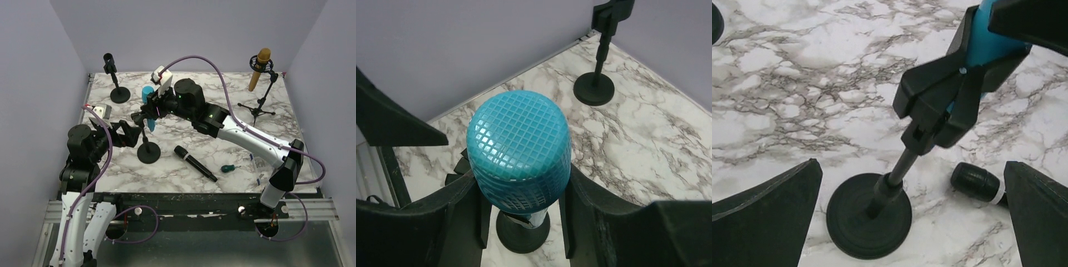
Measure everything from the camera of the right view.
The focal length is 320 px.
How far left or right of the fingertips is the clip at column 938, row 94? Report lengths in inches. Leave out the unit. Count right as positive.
0.4
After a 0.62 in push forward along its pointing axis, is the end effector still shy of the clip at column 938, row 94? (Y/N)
Y
